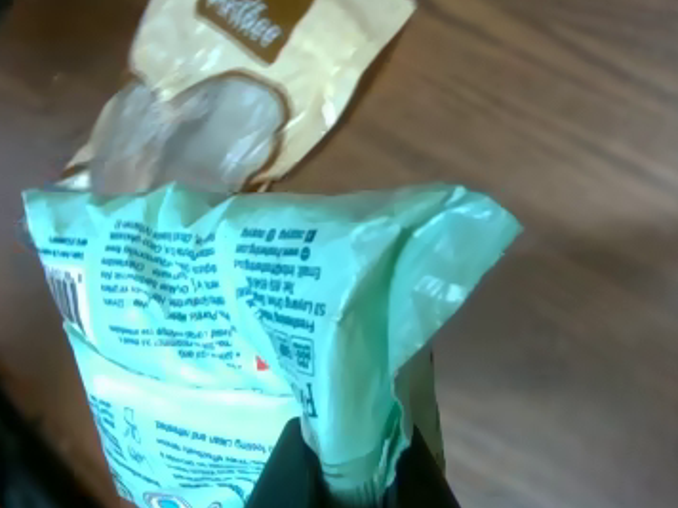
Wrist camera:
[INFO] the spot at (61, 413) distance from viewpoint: 432mm
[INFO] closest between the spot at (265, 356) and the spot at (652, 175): the spot at (265, 356)
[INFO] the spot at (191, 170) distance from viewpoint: 328mm
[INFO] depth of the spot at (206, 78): 330mm
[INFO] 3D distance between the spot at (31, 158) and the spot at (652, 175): 403mm
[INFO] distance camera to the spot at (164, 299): 104mm
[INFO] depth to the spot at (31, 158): 446mm
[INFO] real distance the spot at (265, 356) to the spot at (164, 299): 23mm
